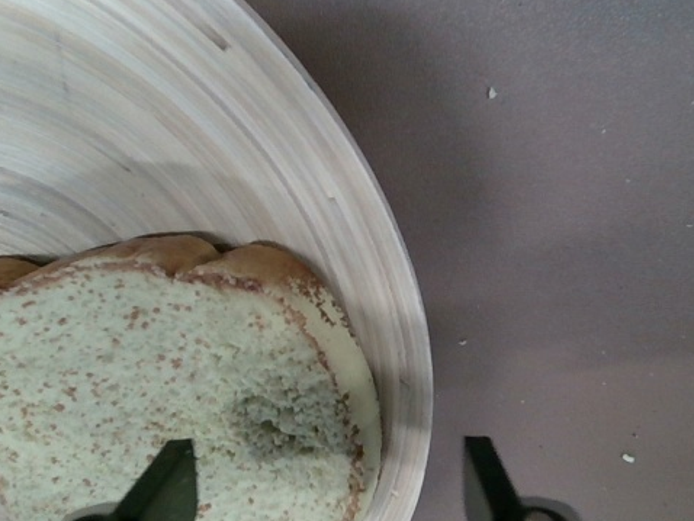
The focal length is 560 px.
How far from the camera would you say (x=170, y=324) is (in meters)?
0.16

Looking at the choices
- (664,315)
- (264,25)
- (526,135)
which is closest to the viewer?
(264,25)

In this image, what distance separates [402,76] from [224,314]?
8.6 centimetres

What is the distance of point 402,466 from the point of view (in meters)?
0.17

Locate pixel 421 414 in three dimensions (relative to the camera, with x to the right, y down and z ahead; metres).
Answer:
(0.021, 0.044, 0.159)

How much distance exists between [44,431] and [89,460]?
0.02 m

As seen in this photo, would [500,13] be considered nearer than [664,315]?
Yes

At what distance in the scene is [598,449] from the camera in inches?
8.53

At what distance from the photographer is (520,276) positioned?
0.620 ft

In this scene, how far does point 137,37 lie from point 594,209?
141 mm

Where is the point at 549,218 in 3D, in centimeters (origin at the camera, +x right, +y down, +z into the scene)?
(6.6, -1.4, 18.0)

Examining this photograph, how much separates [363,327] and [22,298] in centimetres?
9.6

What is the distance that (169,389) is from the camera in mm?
166

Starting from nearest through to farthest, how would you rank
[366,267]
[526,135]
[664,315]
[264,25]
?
[264,25] → [366,267] → [526,135] → [664,315]

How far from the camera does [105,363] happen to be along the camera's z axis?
0.544 ft

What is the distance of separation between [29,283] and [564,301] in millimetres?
167

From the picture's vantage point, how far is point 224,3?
11.9 cm

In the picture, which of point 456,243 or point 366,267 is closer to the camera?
point 366,267

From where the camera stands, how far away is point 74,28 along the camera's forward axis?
13.9cm

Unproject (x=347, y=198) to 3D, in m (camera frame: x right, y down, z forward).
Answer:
(0.000, -0.015, 0.139)

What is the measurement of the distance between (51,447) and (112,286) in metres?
0.07

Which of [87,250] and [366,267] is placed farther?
[87,250]

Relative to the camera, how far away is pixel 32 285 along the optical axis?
15.9 centimetres
